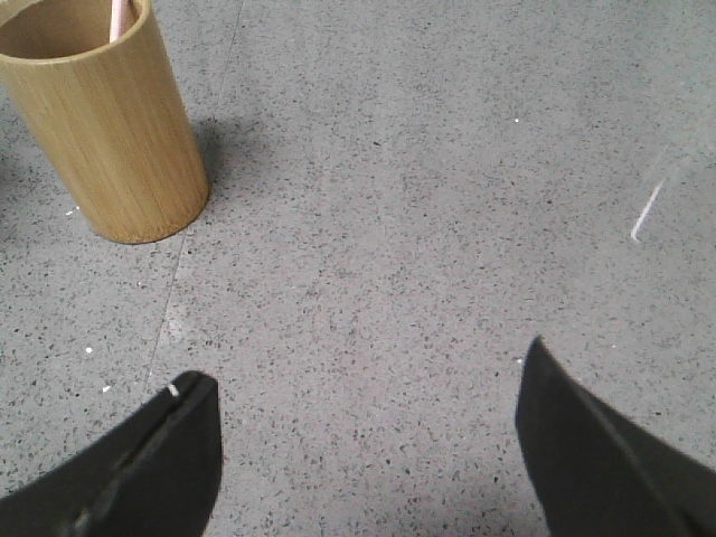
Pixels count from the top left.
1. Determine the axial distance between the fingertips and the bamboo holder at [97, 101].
about 176 millimeters
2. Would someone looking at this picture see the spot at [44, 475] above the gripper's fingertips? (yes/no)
no
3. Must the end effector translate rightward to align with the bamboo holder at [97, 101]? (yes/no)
no
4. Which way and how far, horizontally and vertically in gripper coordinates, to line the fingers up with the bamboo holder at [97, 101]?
left by 127 millimeters; up by 47 millimeters
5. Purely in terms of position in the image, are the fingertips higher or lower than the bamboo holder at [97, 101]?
lower
